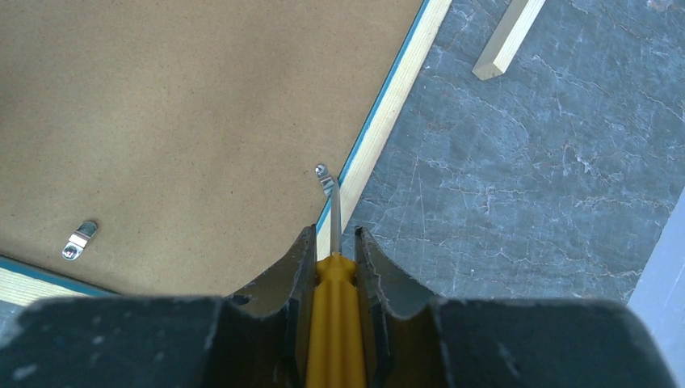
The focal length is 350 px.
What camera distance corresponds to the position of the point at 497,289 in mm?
285

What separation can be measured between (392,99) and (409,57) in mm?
30

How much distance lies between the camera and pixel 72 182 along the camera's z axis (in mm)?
180

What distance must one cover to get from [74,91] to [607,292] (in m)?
0.439

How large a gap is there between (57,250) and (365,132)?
0.597 ft

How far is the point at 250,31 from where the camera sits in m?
0.202

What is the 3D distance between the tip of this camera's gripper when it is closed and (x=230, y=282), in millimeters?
95

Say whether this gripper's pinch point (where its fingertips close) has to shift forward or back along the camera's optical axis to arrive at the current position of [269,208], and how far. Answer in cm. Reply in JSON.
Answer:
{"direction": "forward", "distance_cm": 6.4}

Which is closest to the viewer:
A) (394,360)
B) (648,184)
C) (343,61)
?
(394,360)

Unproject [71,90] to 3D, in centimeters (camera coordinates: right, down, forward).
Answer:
(-13.8, -5.3, 17.7)

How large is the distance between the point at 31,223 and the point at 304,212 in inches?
5.58

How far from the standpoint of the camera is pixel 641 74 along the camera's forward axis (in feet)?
1.048

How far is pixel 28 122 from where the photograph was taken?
0.173m

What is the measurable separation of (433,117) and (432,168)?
0.037m

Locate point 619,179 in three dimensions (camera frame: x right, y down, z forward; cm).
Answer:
(25.8, -1.5, 32.0)

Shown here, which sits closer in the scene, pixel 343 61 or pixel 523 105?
pixel 343 61

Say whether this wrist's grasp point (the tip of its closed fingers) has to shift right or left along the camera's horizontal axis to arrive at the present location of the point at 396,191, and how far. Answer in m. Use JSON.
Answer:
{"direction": "right", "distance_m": 0.041}

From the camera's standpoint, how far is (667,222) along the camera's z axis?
13.61 inches

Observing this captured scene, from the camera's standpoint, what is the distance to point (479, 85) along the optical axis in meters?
0.266

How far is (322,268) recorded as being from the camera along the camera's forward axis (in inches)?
4.33

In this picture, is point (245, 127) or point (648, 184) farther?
point (648, 184)

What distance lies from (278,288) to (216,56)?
0.163 meters

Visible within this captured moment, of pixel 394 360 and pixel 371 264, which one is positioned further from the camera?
pixel 371 264

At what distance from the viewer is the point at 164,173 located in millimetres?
194

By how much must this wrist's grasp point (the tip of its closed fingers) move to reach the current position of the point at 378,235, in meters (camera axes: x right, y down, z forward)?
(0.028, 0.012, 0.099)

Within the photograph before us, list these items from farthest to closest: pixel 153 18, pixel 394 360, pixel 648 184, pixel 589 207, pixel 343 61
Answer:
pixel 648 184 → pixel 589 207 → pixel 343 61 → pixel 153 18 → pixel 394 360

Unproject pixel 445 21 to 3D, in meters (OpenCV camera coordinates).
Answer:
(0.076, -0.127, 0.253)
